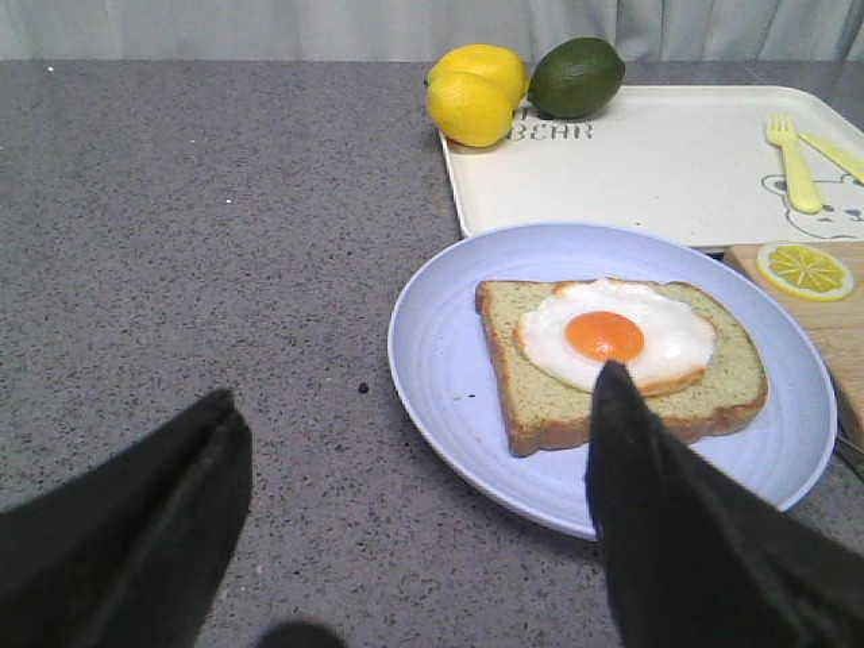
How wide should I open the fingers to get around the whole lemon near 473,111? -> 68 mm, roughly.
